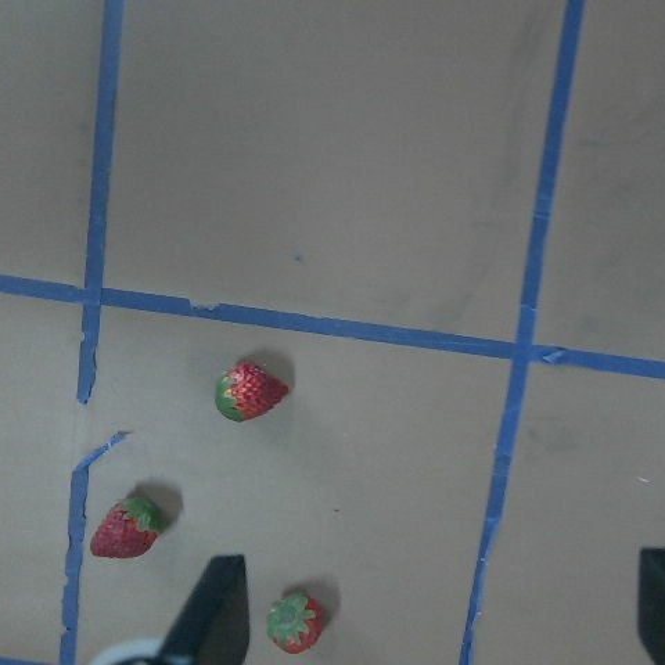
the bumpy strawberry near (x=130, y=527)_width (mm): 30
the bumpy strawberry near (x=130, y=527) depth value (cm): 35
